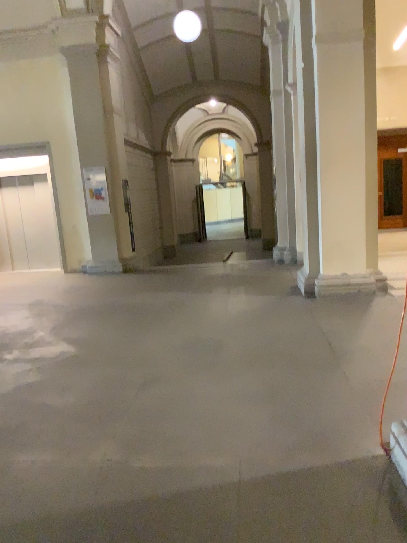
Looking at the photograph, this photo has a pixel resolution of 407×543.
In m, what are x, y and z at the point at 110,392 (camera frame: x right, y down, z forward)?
(-0.71, 0.97, 3.46)

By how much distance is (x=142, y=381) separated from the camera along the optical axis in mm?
3617

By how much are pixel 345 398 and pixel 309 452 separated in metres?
0.69

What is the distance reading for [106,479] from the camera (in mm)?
2398

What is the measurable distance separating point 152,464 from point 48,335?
9.42 ft

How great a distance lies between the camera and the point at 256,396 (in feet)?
10.5

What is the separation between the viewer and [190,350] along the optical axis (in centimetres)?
428

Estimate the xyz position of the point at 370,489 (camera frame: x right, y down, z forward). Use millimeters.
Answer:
(806, 1073, 2154)

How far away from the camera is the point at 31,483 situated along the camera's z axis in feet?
7.91

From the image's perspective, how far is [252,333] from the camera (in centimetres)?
462

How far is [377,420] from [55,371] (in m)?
2.69

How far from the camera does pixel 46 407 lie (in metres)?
3.28

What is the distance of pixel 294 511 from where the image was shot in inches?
81.0

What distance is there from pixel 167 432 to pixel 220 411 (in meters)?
0.41

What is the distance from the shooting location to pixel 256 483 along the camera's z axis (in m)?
2.27

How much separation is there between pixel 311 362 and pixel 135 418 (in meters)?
1.54

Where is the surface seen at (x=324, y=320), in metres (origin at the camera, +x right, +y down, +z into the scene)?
(1.30, 0.59, 4.82)
